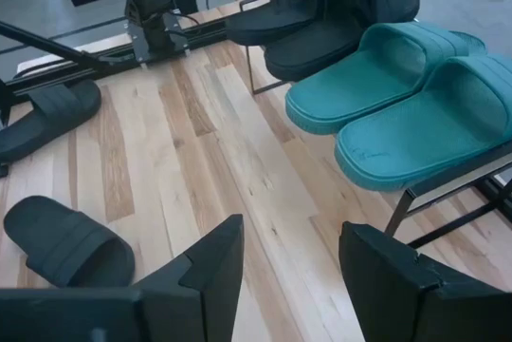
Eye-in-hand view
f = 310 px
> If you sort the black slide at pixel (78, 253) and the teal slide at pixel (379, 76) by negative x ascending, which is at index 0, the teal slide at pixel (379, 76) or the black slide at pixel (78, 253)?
the teal slide
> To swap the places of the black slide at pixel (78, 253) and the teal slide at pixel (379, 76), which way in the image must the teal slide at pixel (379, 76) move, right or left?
left
